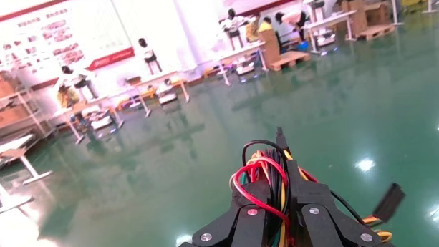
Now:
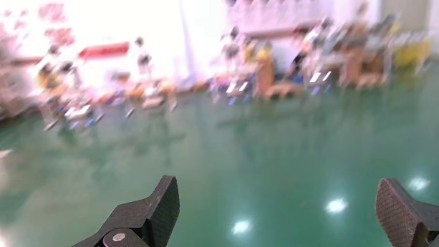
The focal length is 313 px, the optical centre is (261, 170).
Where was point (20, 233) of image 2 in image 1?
[78, 242]
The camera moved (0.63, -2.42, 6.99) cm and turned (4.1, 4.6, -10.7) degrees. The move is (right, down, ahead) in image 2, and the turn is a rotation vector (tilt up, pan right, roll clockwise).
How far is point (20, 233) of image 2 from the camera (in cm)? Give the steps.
Same point in image 1: (78, 242)
Lens distortion: small
Without the rotation = (78, 242) rotated by (-4.1, -4.6, 10.7) degrees = (26, 230)
Parallax in x = 26 - 20 = 6 px, too small to triangulate
Estimated depth ≈ 244.6 cm
